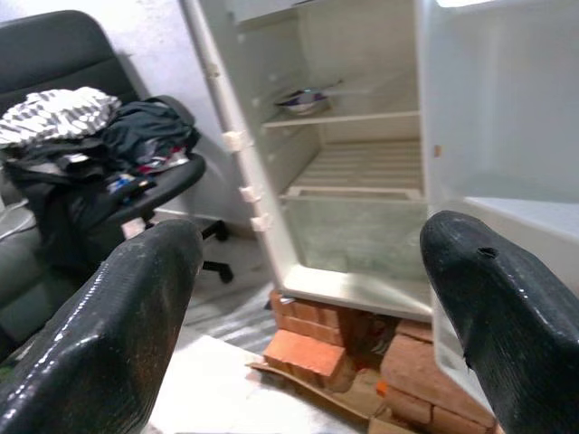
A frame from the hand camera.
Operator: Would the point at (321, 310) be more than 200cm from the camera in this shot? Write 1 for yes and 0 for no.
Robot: 0
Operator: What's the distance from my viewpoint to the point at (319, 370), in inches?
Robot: Looks like 35.6in.
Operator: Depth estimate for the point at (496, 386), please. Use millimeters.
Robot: Around 71mm.
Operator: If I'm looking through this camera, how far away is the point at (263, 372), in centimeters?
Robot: Roughly 101.9cm from the viewpoint.
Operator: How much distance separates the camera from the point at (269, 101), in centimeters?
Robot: Depth: 82.0cm.
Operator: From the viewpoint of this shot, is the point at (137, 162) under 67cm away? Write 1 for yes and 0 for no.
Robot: 0
